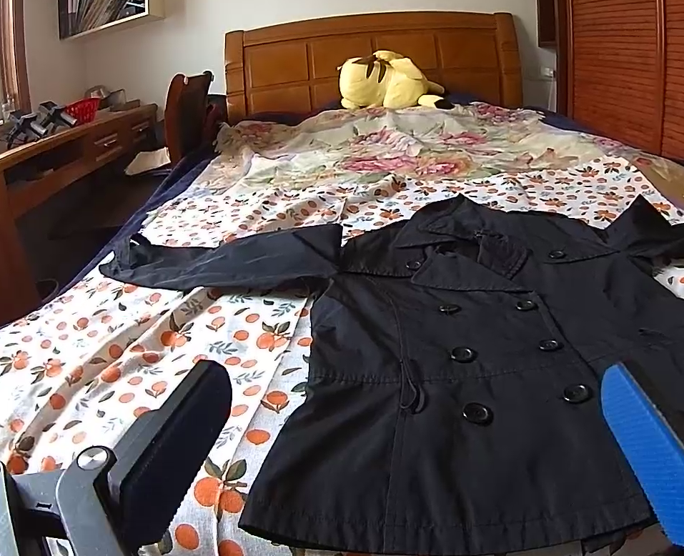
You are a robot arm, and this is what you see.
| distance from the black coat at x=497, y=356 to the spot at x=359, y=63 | 157.8 centimetres |
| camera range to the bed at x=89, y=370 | 45.7 centimetres |
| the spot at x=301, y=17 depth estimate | 182.0 centimetres |
